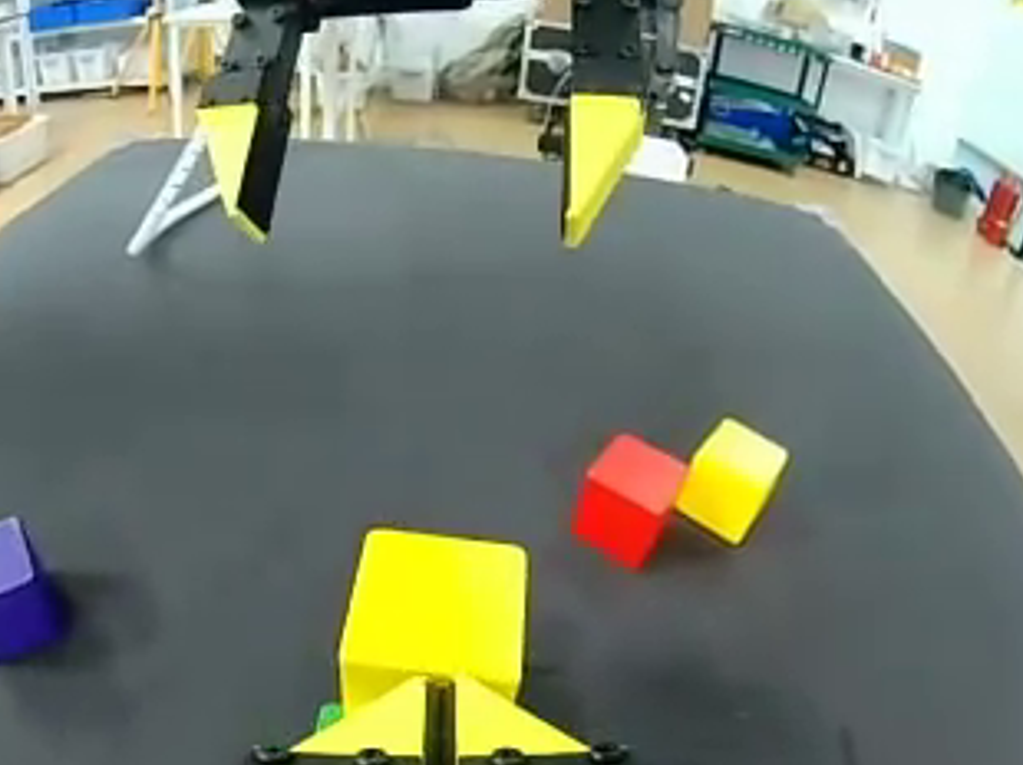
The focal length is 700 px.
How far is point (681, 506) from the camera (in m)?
0.263
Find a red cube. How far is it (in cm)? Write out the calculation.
Pixel: (631, 486)
Endpoints: (601, 549), (652, 446)
Size in the image = √((652 - 601)² + (549 - 446)²) = 115 px
Physical size ≈ 4.1 cm
Depth = focal length × physical size / size in the image = 700 × 4.1 / 115 = 25.0 cm
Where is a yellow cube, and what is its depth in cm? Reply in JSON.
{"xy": [734, 469], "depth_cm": 24.6}
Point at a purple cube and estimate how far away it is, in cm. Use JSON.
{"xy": [1, 588], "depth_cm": 17.0}
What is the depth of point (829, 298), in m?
0.436
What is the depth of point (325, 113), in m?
2.650
